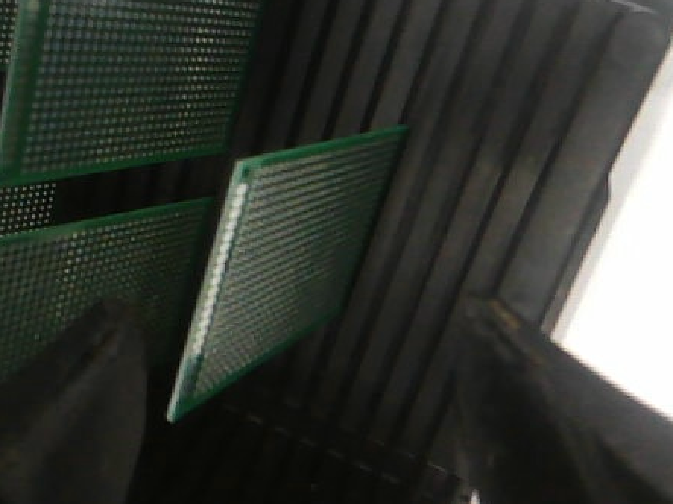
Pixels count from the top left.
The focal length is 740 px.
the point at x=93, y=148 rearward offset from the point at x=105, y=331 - 0.066 meters.
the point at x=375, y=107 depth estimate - 0.204 meters.
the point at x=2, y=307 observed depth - 0.175 meters.
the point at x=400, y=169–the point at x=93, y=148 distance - 0.084 meters.
